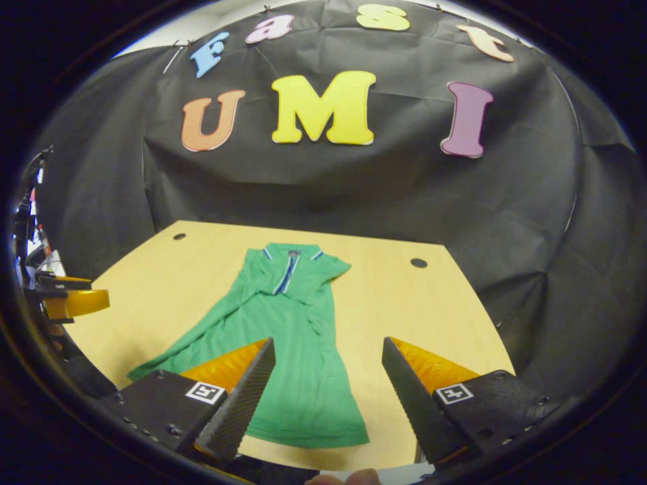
Operator: quick q: the point at column 408, row 253 farther from cam than the point at column 311, row 298? Answer yes or no.
Robot: yes
Operator: Which is the more distant of the point at column 280, row 285 and the point at column 368, row 248? Reply in plain English.
Robot: In terms of distance to the camera, between the point at column 280, row 285 and the point at column 368, row 248 the larger belongs to the point at column 368, row 248.
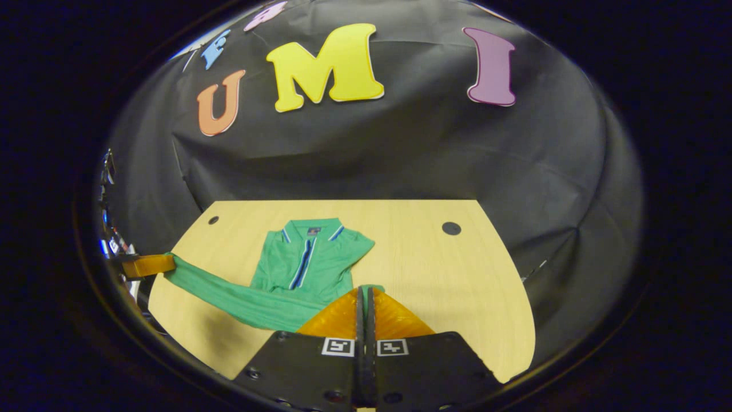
Operator: quick q: the point at column 450, row 171 farther from cam than the point at column 361, row 83? Answer yes or no.
Robot: yes
Operator: Which is the more distant of the point at column 307, row 79 and the point at column 392, row 344? Reply in plain English.
Robot: In terms of distance to the camera, between the point at column 307, row 79 and the point at column 392, row 344 the larger belongs to the point at column 307, row 79.
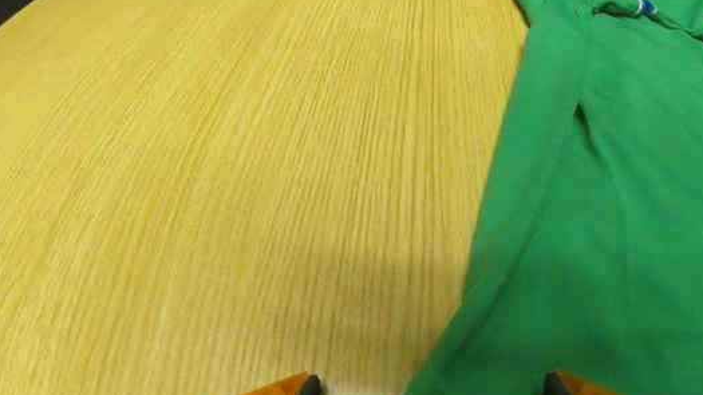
Operator: quick q: the point at column 235, row 237 farther from cam than the point at column 410, row 356? Answer yes or no.
Robot: yes
Operator: Which is the more distant of the point at column 668, row 323 and the point at column 505, row 7? Reply in plain English.
Robot: In terms of distance to the camera, between the point at column 668, row 323 and the point at column 505, row 7 the larger belongs to the point at column 505, row 7.
